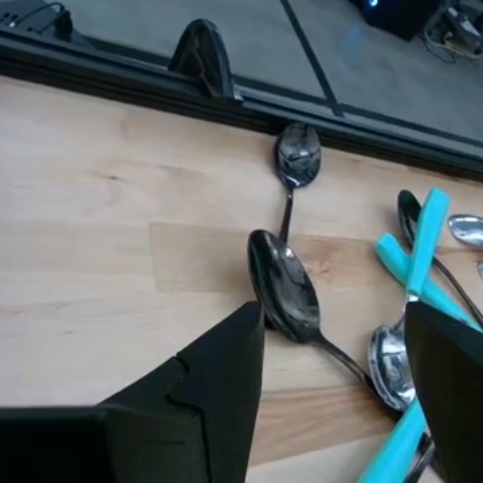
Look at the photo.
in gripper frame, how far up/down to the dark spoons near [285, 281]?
4.1 centimetres down

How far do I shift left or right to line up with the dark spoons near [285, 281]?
1.6 centimetres to the left

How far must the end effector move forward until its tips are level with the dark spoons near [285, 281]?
about 11.4 centimetres

